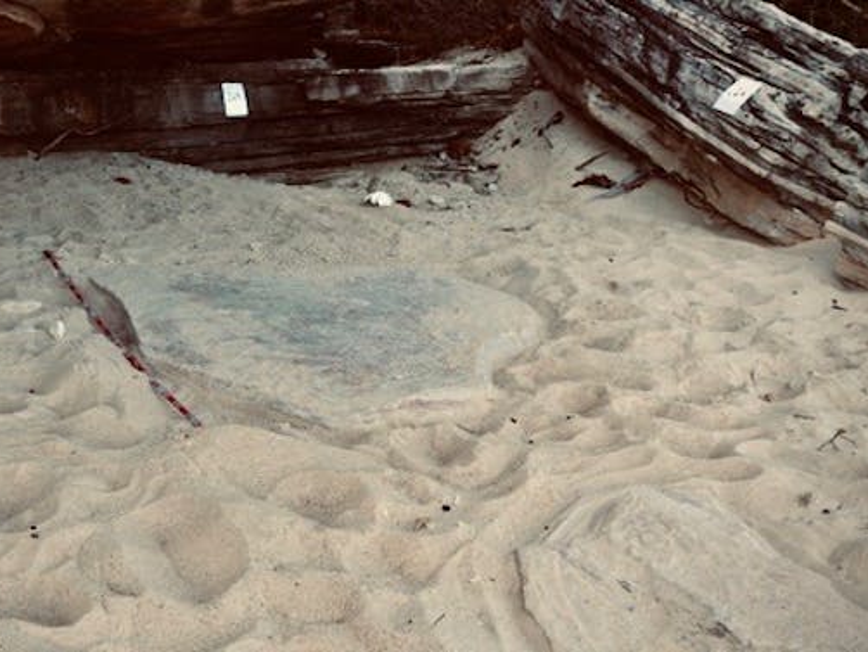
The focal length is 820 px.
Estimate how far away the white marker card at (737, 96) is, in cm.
457.4
